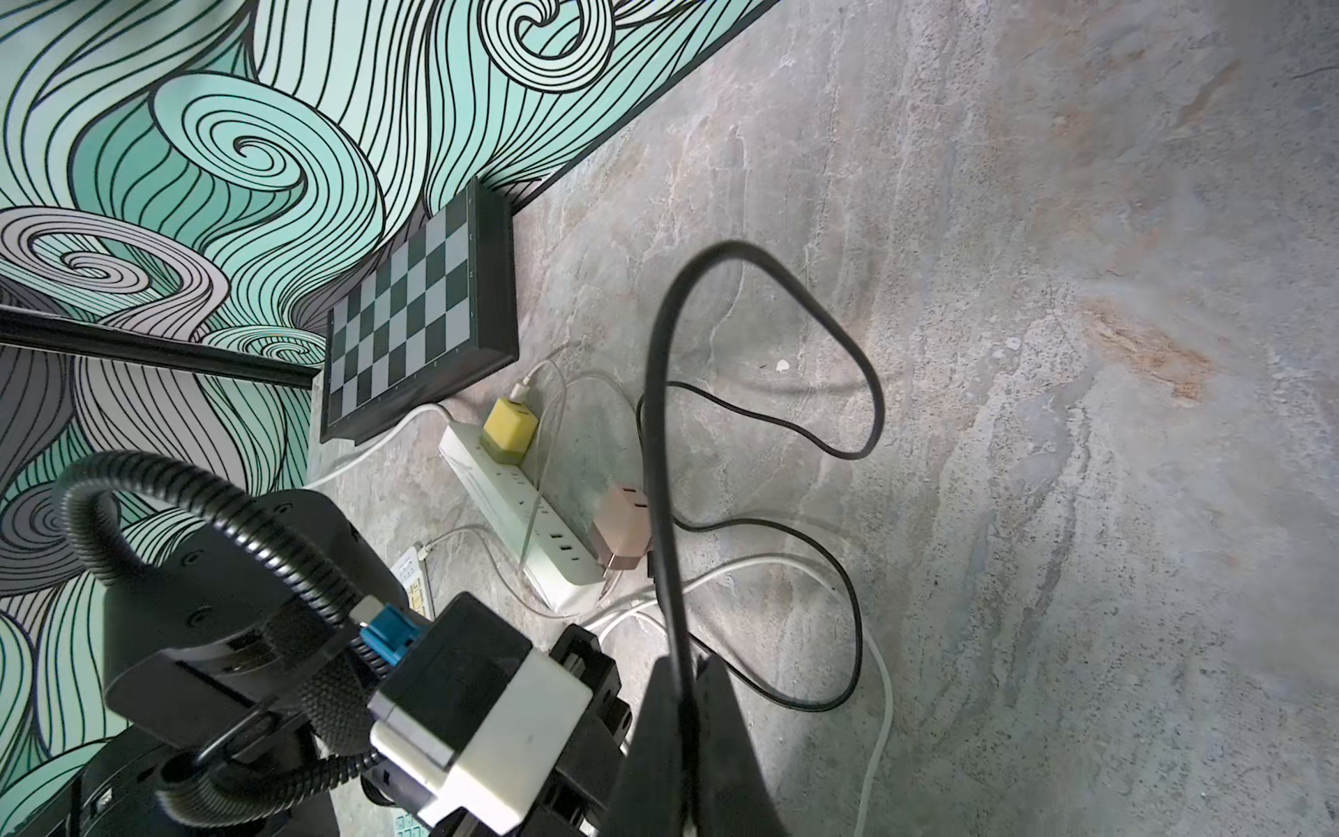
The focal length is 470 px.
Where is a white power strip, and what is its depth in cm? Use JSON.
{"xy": [523, 499], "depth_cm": 39.1}
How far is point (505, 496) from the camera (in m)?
0.382
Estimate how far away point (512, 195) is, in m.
0.513
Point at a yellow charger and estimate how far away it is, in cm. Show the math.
Position in the image: (510, 430)
Edges: (495, 460), (522, 403)
Size in the image = √((522 - 495)² + (460 - 403)²) = 63 px
Actual size ≈ 5.3 cm
Depth = focal length · actual size / size in the image = 470 · 5.3 / 63 = 39.5 cm
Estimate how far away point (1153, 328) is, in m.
0.208
